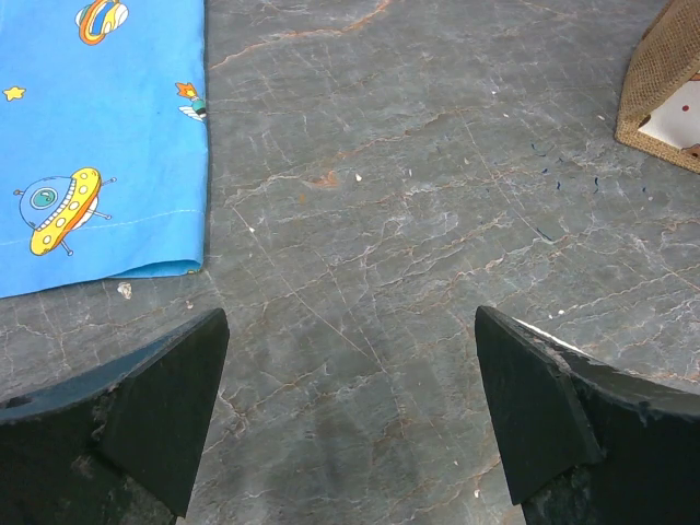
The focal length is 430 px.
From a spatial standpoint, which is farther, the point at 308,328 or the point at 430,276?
the point at 430,276

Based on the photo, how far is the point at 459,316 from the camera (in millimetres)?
221

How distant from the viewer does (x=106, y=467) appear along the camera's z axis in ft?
0.276

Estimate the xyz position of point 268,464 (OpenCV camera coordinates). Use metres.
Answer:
(-0.037, 0.086, 0.180)

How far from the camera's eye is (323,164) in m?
0.266

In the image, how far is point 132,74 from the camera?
276 mm

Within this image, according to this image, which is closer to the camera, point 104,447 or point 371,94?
point 104,447

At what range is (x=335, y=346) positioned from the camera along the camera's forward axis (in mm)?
208

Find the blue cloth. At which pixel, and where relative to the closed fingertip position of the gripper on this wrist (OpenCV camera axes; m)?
(100, 142), offset (-0.150, -0.090, 0.101)

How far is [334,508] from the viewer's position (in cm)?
17.4

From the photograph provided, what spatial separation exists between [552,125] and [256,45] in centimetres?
22.5

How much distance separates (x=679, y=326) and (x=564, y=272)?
0.065m

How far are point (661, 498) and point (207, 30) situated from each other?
14.74 inches

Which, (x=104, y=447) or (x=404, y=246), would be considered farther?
(x=404, y=246)

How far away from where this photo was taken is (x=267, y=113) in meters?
0.285

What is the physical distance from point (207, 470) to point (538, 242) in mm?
208

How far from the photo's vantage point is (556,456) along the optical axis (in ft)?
0.263

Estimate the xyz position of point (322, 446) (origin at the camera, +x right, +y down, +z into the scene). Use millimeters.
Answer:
(-15, 81, 185)
